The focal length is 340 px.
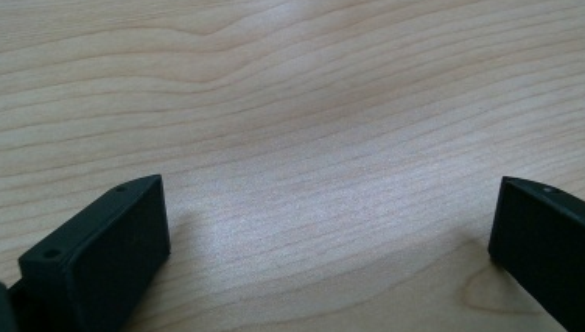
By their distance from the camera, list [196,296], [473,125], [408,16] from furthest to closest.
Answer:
[408,16] > [473,125] > [196,296]

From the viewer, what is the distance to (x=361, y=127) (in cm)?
11.6

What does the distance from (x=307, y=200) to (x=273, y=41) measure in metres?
0.068

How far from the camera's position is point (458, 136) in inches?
4.46

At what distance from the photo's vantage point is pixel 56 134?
117 millimetres

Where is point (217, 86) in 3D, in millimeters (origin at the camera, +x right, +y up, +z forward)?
(-28, 29, 125)

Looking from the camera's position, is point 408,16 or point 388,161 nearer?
point 388,161

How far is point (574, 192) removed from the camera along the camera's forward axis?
10.4 centimetres

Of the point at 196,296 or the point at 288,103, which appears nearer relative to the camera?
the point at 196,296

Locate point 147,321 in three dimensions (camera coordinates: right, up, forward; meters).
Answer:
(-0.039, -0.041, 0.089)

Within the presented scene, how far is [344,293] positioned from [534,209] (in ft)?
0.164

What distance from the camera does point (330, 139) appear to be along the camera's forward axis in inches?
4.48

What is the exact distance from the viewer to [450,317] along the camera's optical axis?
8.8cm

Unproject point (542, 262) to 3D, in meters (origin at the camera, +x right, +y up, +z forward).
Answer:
(0.055, -0.021, 0.072)

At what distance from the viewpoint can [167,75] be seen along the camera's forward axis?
12.7cm

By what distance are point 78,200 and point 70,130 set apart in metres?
0.028

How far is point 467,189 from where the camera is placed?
0.343 feet

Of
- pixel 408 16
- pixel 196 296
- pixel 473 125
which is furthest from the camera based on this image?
pixel 408 16

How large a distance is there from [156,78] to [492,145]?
12.2cm

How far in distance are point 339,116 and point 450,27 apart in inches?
2.56

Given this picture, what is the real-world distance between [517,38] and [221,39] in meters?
0.119

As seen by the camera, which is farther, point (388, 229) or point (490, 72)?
point (490, 72)

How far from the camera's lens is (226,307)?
0.091 metres
